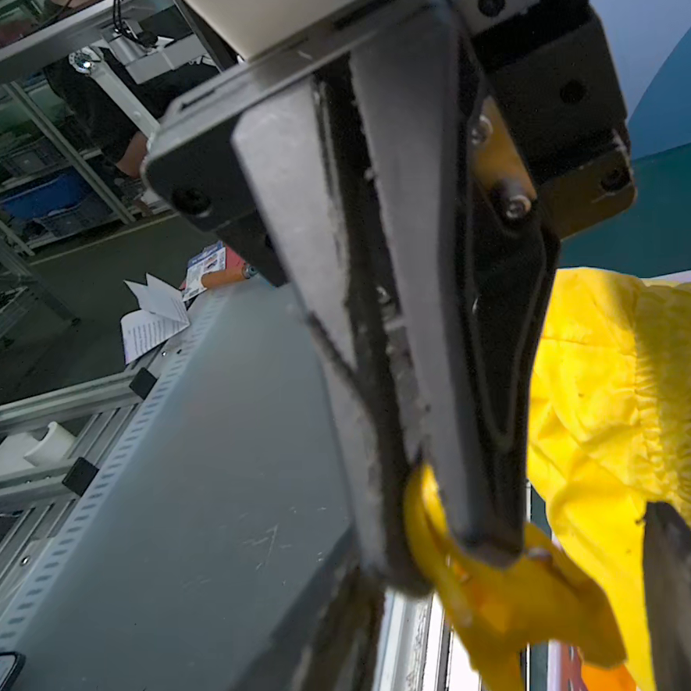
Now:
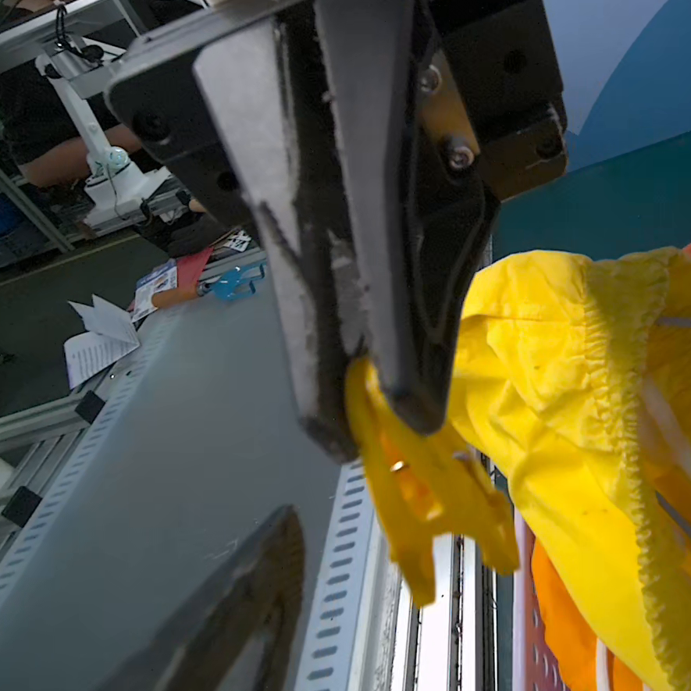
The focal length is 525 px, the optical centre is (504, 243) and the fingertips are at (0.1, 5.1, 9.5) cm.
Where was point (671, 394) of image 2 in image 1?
out of view
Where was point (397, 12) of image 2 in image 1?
[440, 66]
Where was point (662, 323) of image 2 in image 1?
out of view
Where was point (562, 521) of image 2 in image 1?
[603, 557]
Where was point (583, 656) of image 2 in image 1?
out of view
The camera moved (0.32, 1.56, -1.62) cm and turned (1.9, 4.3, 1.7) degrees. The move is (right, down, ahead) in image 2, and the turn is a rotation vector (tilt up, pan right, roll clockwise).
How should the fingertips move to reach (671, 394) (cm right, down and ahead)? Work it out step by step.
Match in image 1: out of view, so can't triangulate
Depth by eye ≈ 23.0 cm
Right of the camera ≈ 7.3 cm
Down from the camera ≈ 6.2 cm
From the fingertips = (right, down, depth) − fingertips = (7.3, 6.2, 23.0) − (0.1, 5.1, 9.5) = (7.2, 1.1, 13.5) cm
Between the fingers? no
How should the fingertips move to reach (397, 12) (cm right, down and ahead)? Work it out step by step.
Match in image 1: (440, 66)
Lens distortion: small, but non-square pixels can throw off triangulation
Depth by eye ≈ 9.9 cm
Right of the camera ≈ -2.0 cm
Down from the camera ≈ -4.1 cm
From the fingertips = (right, down, depth) − fingertips = (-2.0, -4.1, 9.9) − (0.1, 5.1, 9.5) = (-2.1, -9.2, 0.4) cm
Between the fingers? no
